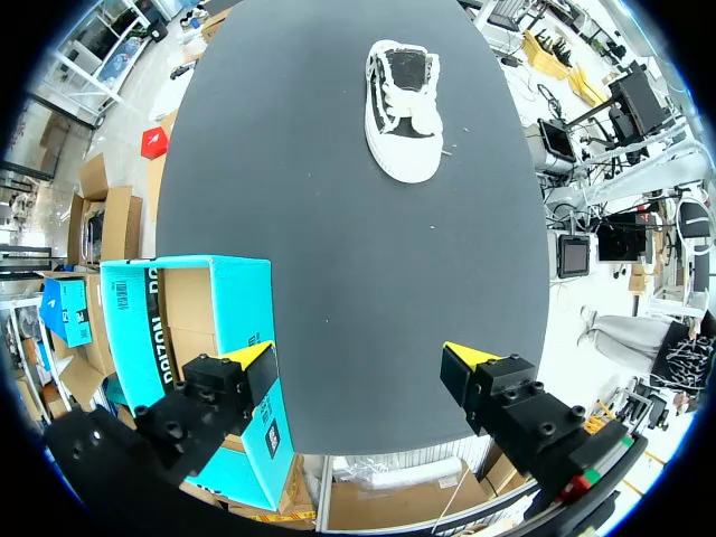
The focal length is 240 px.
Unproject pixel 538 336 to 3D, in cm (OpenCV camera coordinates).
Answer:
(32.3, 13.3, 32.4)

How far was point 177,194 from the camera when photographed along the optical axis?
1.006ft

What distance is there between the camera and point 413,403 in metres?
0.32

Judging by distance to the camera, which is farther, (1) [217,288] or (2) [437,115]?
(2) [437,115]

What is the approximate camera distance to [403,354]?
12.47 inches

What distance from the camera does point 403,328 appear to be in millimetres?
316

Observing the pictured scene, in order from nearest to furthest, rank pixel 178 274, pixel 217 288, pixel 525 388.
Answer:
pixel 525 388 → pixel 217 288 → pixel 178 274

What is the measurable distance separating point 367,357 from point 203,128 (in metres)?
0.48

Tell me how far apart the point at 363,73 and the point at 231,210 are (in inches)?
12.50

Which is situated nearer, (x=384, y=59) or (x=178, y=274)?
(x=384, y=59)

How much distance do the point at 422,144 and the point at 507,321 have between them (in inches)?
11.68

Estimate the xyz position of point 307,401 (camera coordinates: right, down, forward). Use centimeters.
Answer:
(-8.2, 21.4, 31.4)

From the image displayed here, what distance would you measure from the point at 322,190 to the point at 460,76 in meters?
0.35

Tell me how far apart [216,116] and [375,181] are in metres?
0.32

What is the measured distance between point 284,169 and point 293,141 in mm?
47

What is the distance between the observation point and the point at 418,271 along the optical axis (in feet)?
1.04

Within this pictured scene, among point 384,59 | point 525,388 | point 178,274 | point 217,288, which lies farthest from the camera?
point 178,274

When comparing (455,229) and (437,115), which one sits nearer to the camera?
(437,115)

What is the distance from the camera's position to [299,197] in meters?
0.31

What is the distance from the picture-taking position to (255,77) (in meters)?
0.31

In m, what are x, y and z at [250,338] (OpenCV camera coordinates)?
(-0.120, 0.082, 0.229)

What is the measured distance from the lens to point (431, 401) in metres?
0.32

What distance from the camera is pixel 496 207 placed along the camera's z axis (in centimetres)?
31.9
